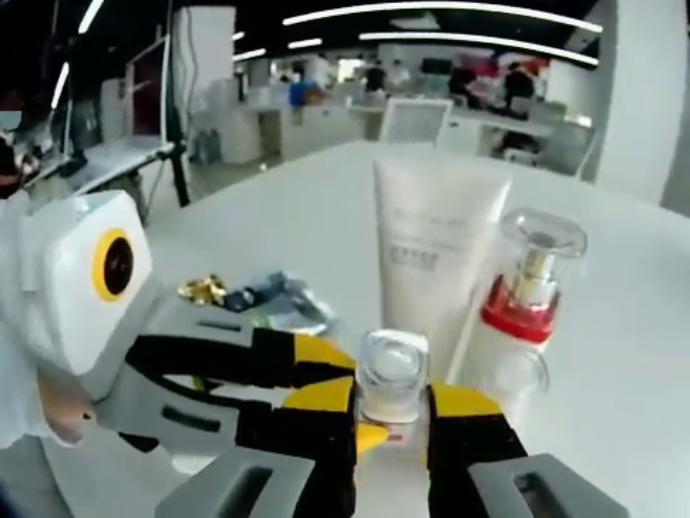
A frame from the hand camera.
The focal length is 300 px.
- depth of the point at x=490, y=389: 11 cm
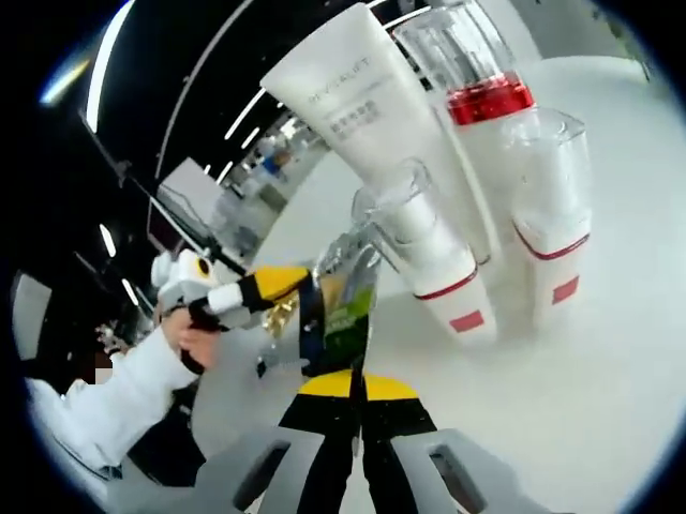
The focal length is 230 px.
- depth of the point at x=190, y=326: 18 cm
